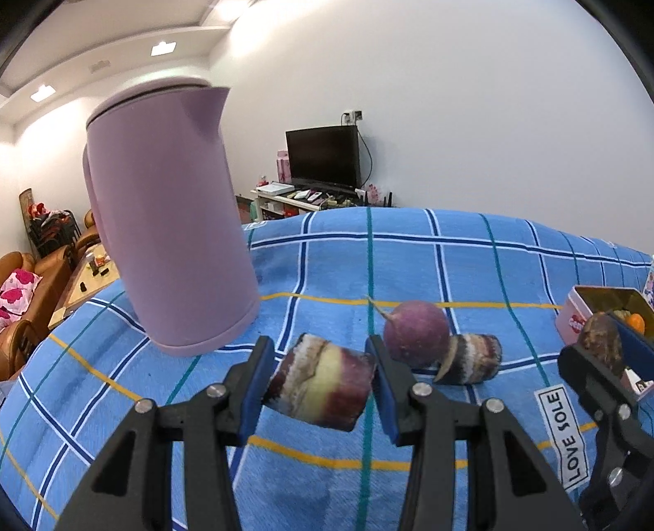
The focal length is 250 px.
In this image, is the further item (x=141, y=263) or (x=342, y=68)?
(x=342, y=68)

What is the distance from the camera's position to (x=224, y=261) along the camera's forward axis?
19.9 cm

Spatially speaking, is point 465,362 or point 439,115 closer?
point 465,362

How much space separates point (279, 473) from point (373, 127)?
1.76 metres

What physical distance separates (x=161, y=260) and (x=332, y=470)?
0.608ft

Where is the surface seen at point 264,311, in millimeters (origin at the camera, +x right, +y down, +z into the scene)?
(-64, 47, 251)

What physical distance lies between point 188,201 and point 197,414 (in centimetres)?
14.9

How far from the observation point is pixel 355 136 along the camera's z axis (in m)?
1.49

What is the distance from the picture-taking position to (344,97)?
154.0cm

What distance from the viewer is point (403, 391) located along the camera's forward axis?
0.249 ft

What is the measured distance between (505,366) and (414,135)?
58.37 inches

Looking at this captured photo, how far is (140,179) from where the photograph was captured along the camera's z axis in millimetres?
131

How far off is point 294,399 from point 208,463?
0.04 metres

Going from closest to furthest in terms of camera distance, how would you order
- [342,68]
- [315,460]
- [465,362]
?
[315,460]
[465,362]
[342,68]

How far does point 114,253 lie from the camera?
0.16 m

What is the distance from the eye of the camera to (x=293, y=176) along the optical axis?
83.28 inches

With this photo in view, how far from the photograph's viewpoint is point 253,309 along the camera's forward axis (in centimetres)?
24.0

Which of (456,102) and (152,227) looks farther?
(456,102)

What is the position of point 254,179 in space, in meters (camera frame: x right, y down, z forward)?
(-0.924, -1.114, 3.015)

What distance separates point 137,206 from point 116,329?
162 mm

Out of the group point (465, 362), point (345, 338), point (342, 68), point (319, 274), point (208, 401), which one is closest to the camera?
point (208, 401)

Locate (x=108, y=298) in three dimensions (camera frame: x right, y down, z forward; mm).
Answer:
(-274, 38, 228)

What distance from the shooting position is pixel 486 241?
265 millimetres
